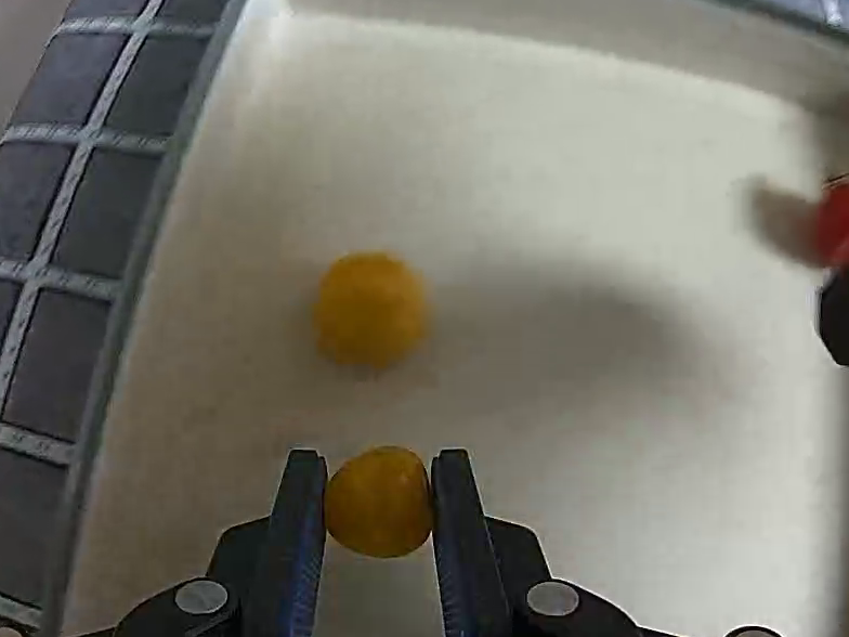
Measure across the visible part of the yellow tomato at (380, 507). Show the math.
Physical span ≈ 2.0 cm
Edge pixels: (380, 446), (380, 558)
Span in the image = 558 − 446 = 112 px
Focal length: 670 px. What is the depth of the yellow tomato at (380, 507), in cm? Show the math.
Depth = focal length × physical span ÷ span in the image = 670 × 2.0 ÷ 112 = 12.0 cm
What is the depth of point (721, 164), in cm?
16.6
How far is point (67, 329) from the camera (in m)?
0.155
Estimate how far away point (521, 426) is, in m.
0.143
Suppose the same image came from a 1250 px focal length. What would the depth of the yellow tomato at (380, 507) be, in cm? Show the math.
Depth = focal length × physical span ÷ span in the image = 1250 × 2.0 ÷ 112 = 22.3 cm
